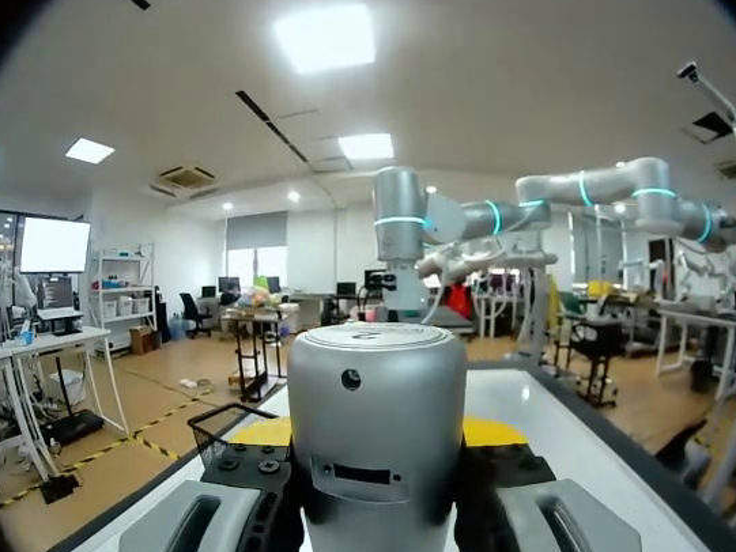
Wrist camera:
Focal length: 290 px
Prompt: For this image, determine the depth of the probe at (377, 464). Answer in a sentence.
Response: The depth at the probe at (377, 464) is 6 cm.

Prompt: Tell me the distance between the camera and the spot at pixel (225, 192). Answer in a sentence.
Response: From the viewpoint of this photo, the spot at pixel (225, 192) is 422 cm away.

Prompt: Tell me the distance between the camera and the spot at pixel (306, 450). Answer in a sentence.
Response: Seen from the camera, the spot at pixel (306, 450) lies at a depth of 7 cm.

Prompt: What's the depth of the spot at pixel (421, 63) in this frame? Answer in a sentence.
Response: The spot at pixel (421, 63) sits 173 cm from the camera.

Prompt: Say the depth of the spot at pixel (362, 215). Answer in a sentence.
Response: The camera sees the spot at pixel (362, 215) at a depth of 502 cm.

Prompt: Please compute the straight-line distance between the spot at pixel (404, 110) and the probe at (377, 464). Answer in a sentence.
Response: Going straight from the spot at pixel (404, 110) to the probe at (377, 464) covers 294 cm.

